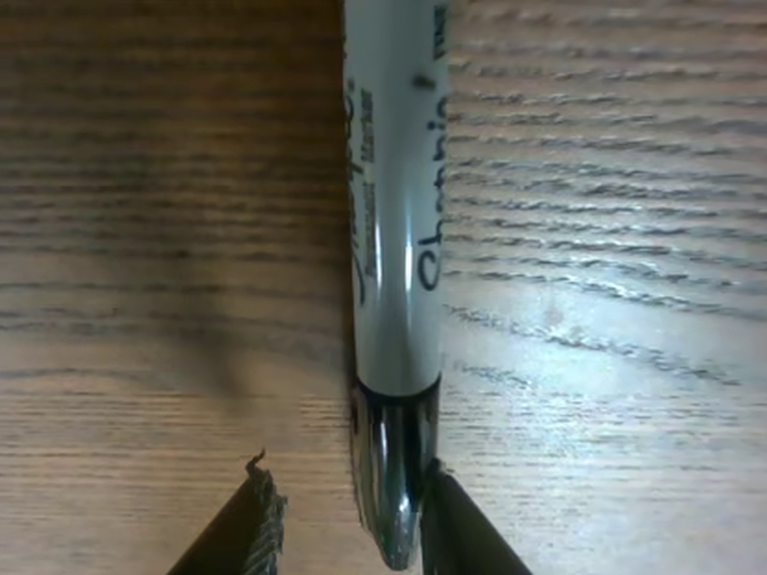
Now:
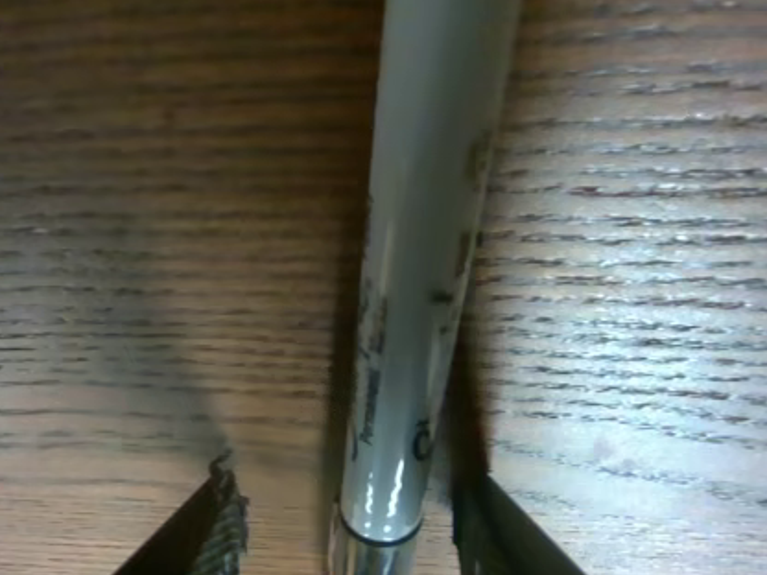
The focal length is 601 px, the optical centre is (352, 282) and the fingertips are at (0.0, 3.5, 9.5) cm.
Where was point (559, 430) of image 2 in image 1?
[513, 293]
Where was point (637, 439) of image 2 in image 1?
[584, 302]
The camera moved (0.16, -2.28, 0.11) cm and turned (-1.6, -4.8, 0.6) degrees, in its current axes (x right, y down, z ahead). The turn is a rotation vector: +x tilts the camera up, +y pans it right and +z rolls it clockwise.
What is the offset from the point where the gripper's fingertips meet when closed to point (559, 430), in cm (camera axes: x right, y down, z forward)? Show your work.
In image 1: (513, 293)
Lens distortion: small
Corrected for the turn = (513, 293) rotated by (1.6, 4.8, -0.6) degrees = (568, 274)
Parallax in y = 274 - 430 = -156 px
Pixels from centre = 274 - 282 = -8 px
Depth = (focal length * move down - pixels from centre * move ahead) / parallax = (601 * (-2.28) - (-8) * 0.11) / (-156) = (-1370.28 - (-0.88)) / (-156) = -1369.4 / (-156) = 8.8 cm
Right of the camera = (x - centre x) * depth / focal length = (559 - 352) * 8.8 / 601 = 3.0 cm
Down from the camera = (y - centre y) * depth / focal length = (430 - 282) * 8.8 / 601 = 2.2 cm
Offset = (right, down, depth) - fingertips = (3.0, 2.2, 8.8) - (0.0, 3.5, 9.5) = (3.0, -1.3, -0.7) cm
Between the fingers? maybe
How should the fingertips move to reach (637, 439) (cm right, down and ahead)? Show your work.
In image 1: (584, 302)
Lens distortion: small
Corrected for the turn = (584, 302) rotated by (1.6, 4.8, -0.6) degrees = (644, 283)
Parallax in y = 283 - 439 = -156 px
Pixels from centre = 283 - 282 = 1 px
Depth = (focal length * move down - pixels from centre * move ahead) / parallax = (601 * (-2.28) - 1 * 0.11) / (-156) = (-1370.28 - 0.11) / (-156) = -1370.39 / (-156) = 8.8 cm
Right of the camera = (x - centre x) * depth / focal length = (637 - 352) * 8.8 / 601 = 4.2 cm
Down from the camera = (y - centre y) * depth / focal length = (439 - 282) * 8.8 / 601 = 2.3 cm
Offset = (right, down, depth) - fingertips = (4.2, 2.3, 8.8) - (0.0, 3.5, 9.5) = (4.2, -1.2, -0.7) cm
Between the fingers? maybe
